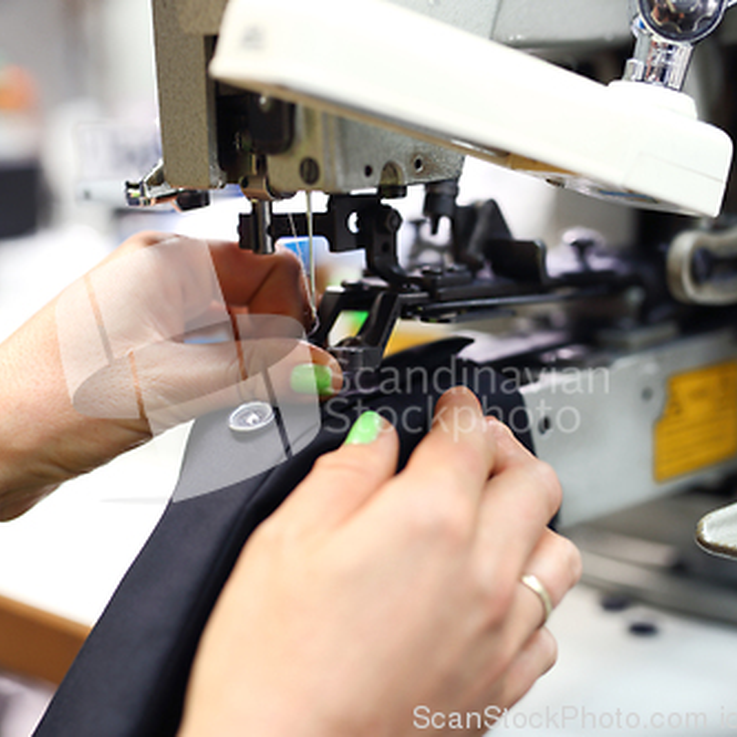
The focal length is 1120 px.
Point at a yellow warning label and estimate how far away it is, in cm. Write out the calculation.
Location: (700, 421)
Endpoints: (662, 481), (733, 361)
Size in pixels = sqrt((733 - 662)^2 + (481 - 361)^2) = 139 px
Physical size: about 6.3 cm
Depth = focal length * physical size / size in pixels = 1120 * 6.3 / 139 = 50.8 cm
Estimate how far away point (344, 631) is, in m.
0.282
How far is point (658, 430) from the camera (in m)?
0.478
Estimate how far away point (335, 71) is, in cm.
26.8
